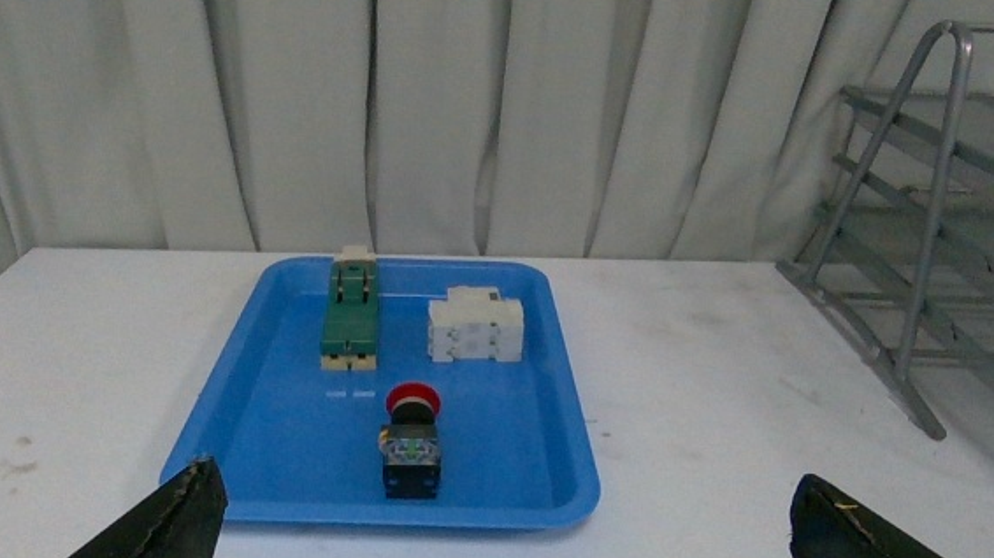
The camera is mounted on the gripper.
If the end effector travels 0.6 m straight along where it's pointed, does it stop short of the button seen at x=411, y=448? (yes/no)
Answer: No.
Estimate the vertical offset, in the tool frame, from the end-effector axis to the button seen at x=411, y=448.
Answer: Down by 0.229 m.
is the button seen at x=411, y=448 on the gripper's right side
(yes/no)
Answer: No.
